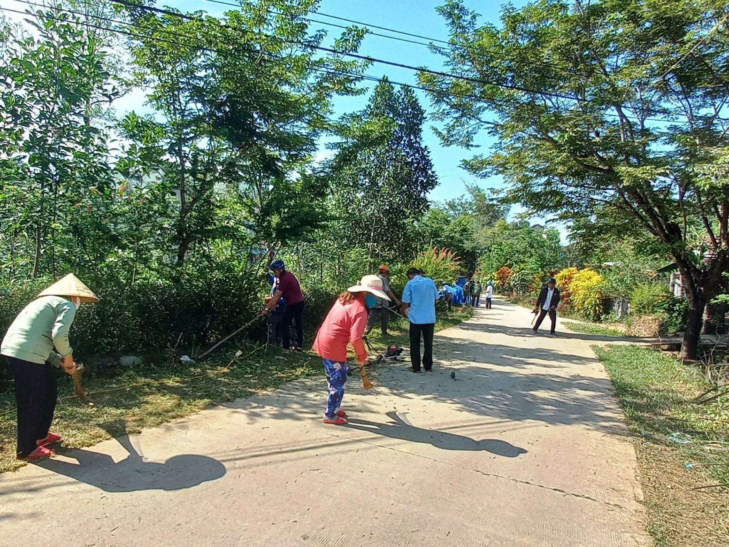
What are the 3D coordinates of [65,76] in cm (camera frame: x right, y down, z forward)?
(-400, -264, 599)

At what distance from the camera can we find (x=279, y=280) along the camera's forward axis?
7881 mm

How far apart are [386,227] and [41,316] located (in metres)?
12.2

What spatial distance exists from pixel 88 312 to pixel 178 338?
1412 mm

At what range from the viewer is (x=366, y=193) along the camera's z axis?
1510 cm

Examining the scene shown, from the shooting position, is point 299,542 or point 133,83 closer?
point 299,542

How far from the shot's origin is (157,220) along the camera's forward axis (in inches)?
280

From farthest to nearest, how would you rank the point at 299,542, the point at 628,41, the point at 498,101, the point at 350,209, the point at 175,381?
the point at 350,209 → the point at 498,101 → the point at 628,41 → the point at 175,381 → the point at 299,542

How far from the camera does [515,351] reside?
31.9ft

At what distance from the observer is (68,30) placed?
617 centimetres

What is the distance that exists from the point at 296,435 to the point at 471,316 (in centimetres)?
1459

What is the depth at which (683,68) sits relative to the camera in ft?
29.0

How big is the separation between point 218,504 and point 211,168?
600 cm

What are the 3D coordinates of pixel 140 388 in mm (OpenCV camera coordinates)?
(-2727, 1391, 5419)

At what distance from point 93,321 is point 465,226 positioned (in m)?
27.9

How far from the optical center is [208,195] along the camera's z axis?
25.3 ft

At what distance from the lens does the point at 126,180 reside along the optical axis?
699 centimetres

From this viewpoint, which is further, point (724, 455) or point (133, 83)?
point (133, 83)

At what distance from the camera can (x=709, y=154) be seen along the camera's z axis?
301 inches

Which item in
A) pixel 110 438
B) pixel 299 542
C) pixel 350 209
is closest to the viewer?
pixel 299 542

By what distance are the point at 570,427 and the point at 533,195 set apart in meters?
7.95

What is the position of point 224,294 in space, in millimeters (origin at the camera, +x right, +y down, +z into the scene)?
(-2447, 367, 7764)

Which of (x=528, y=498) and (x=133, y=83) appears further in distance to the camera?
(x=133, y=83)
